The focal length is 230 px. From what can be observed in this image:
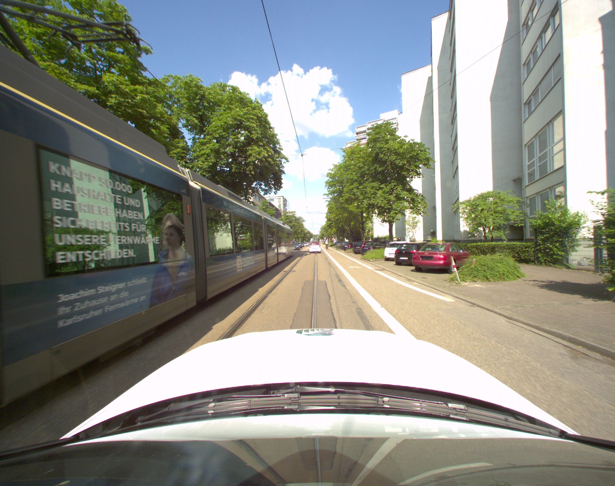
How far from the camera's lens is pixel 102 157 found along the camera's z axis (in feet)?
9.33

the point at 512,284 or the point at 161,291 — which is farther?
the point at 512,284

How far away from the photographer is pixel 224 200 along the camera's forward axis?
6683 millimetres

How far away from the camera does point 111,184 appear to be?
2943 mm

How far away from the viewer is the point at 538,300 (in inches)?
214

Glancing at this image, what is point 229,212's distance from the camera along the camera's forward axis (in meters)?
7.01

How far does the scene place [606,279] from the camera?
5130 mm

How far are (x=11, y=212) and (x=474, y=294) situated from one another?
8.43 m

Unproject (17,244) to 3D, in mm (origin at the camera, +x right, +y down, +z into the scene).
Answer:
(-2567, 24, 2005)

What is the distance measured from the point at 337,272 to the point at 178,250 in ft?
27.7

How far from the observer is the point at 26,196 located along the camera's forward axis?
209 centimetres

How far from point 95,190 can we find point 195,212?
2.29 m

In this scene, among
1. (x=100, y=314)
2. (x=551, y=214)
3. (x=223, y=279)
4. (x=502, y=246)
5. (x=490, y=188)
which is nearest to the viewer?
(x=100, y=314)

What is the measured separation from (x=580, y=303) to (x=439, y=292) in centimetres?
280

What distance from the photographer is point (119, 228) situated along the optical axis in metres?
3.02

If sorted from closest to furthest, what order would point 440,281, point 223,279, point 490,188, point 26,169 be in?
1. point 26,169
2. point 223,279
3. point 440,281
4. point 490,188

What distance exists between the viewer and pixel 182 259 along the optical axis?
14.3 ft

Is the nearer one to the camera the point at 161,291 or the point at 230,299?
the point at 161,291

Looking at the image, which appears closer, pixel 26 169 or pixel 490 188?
pixel 26 169

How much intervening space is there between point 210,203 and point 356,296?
454 centimetres

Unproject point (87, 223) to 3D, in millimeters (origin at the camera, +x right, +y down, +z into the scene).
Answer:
(-2544, -207, 2612)

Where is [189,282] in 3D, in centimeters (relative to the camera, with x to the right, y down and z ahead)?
(-241, 81, 454)

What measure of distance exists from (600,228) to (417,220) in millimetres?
25976
